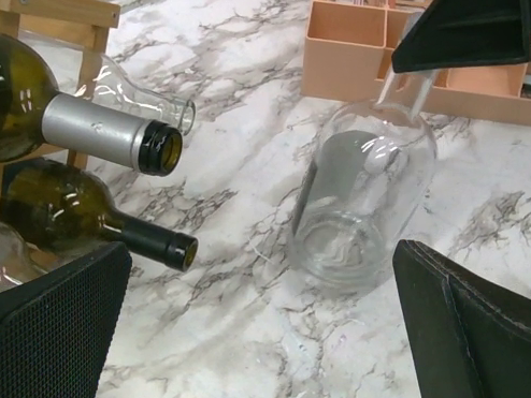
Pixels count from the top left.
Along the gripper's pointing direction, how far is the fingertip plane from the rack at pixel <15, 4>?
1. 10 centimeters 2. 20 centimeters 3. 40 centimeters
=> 2
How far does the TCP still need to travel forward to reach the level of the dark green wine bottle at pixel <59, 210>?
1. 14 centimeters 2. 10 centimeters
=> 1
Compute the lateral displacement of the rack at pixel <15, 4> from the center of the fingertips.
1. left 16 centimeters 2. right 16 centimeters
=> 1
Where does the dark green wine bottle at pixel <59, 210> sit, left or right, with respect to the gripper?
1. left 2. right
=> 1
